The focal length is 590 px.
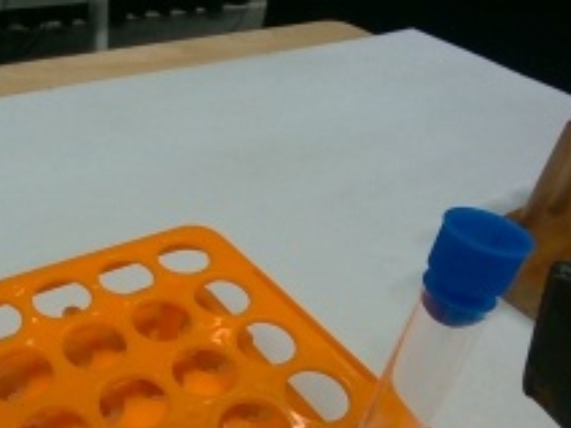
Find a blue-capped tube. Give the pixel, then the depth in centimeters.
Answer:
[432,340], 12.7 centimeters

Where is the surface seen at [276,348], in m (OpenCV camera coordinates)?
(-0.004, 0.048, 0.210)

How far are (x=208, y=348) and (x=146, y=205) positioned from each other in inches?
5.90

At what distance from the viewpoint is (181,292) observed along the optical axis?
0.185m

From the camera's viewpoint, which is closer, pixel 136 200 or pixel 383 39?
pixel 136 200

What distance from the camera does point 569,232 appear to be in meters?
0.326

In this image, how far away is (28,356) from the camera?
152 millimetres

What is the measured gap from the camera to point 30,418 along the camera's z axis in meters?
0.136

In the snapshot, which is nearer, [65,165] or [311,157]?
[65,165]

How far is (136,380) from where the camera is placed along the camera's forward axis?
0.153 meters

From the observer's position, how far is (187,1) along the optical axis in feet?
8.042

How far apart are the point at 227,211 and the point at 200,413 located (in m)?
0.172

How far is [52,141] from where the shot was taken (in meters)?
0.336

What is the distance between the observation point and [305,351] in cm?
17.5

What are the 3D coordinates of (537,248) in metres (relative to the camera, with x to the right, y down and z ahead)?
(0.122, 0.018, 0.312)

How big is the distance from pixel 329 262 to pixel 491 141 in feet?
0.696

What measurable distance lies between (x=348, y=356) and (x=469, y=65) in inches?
18.41

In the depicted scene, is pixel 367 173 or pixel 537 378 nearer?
pixel 537 378
